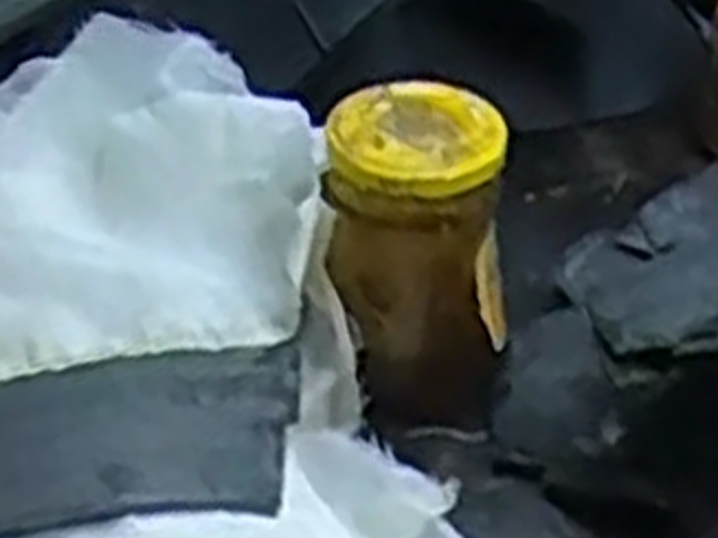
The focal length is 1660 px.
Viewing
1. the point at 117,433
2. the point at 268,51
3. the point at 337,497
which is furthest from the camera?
the point at 268,51

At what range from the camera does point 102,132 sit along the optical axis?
2.173ft

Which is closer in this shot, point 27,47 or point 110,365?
point 110,365

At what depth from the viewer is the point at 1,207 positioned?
2.111 ft

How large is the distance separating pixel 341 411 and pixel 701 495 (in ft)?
0.405

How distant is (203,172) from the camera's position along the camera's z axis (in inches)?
24.82

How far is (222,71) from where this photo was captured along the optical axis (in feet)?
2.197

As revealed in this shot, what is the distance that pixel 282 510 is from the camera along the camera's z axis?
491mm

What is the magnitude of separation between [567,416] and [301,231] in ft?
0.377

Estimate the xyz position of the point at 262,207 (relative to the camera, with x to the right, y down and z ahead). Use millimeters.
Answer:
(-34, -22, 594)

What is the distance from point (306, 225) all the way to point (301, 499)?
0.292 feet

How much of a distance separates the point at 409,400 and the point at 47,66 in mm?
227

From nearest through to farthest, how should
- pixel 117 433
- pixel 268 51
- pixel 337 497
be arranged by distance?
pixel 117 433 < pixel 337 497 < pixel 268 51

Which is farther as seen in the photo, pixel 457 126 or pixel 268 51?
pixel 268 51

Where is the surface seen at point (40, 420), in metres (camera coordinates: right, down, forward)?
(-0.097, 0.046, 0.515)

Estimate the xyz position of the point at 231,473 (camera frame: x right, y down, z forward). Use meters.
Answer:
(-0.037, 0.059, 0.491)

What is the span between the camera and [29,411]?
1.707 ft

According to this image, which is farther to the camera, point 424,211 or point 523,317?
point 523,317

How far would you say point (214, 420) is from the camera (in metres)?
0.504

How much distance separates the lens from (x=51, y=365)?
0.538m

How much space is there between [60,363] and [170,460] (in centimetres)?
7.0

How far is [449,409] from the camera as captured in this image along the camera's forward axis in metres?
0.594
